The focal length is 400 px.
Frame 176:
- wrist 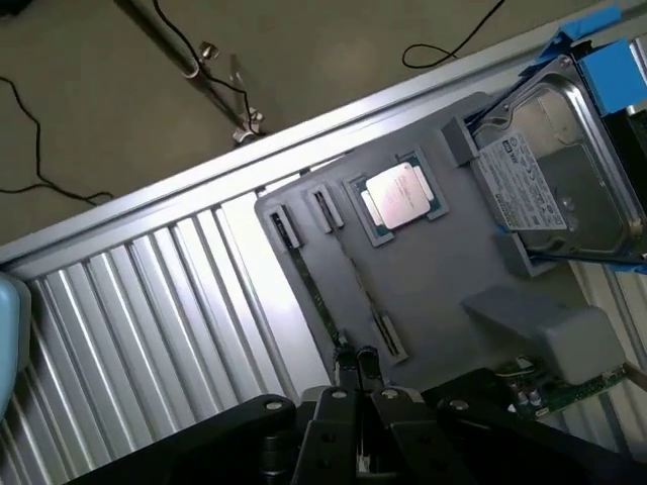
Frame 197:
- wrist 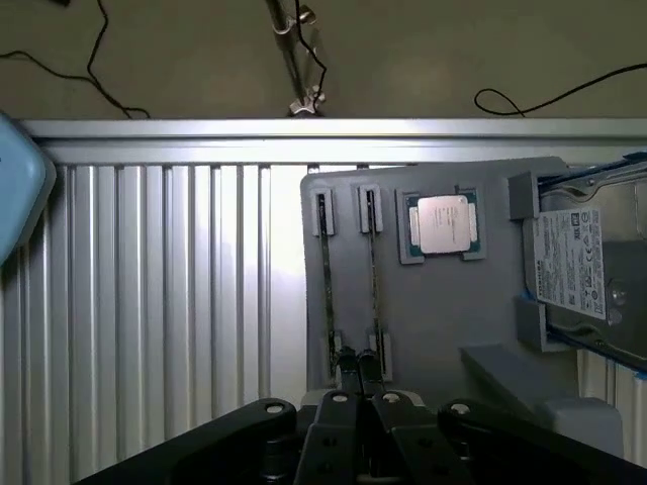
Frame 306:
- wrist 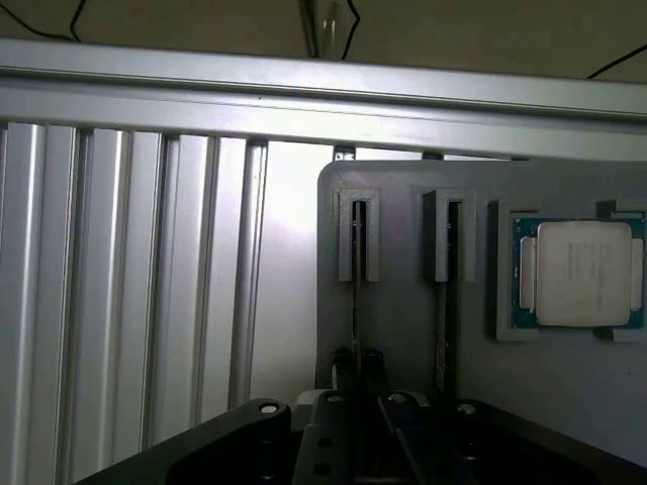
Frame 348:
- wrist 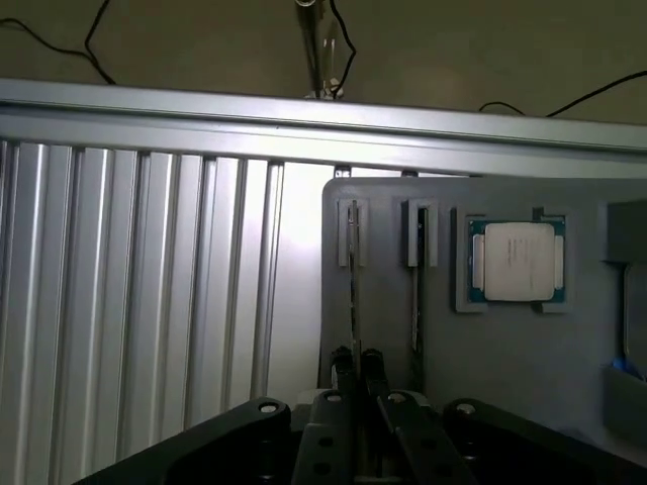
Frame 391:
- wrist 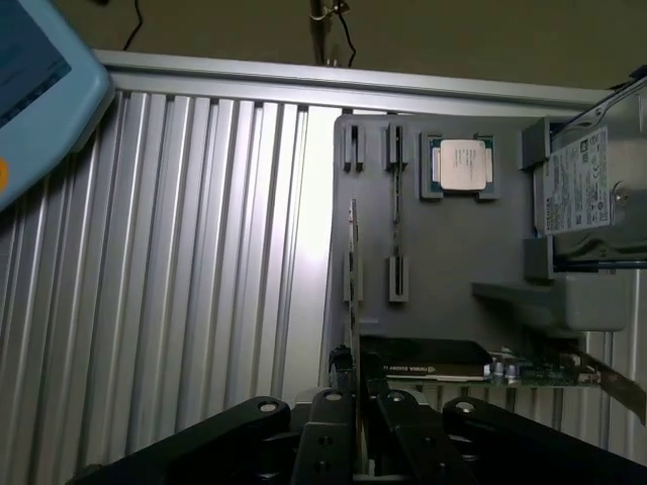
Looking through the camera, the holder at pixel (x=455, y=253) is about 0.332 meters away.
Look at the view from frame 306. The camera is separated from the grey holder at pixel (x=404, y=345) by 0.171 meters.
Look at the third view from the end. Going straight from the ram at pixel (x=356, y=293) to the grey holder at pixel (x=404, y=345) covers 0.033 meters.
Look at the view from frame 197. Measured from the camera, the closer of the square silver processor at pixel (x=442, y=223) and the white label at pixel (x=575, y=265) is the white label.
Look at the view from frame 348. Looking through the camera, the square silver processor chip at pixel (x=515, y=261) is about 0.211 meters away.
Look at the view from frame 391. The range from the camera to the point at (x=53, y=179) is 0.349 meters.
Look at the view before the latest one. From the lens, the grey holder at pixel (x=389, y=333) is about 0.225 meters away.
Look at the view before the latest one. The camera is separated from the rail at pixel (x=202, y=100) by 0.234 meters.
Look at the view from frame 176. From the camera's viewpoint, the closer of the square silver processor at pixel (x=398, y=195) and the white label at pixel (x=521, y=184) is the white label.
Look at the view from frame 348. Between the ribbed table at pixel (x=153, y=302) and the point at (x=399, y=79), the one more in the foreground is the ribbed table at pixel (x=153, y=302).
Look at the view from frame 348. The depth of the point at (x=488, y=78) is 1.049 meters.
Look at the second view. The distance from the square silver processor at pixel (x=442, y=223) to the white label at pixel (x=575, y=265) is 0.091 meters.
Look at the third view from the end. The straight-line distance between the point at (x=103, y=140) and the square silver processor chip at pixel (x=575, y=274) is 0.210 meters.
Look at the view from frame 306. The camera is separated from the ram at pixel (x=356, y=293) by 0.163 meters.
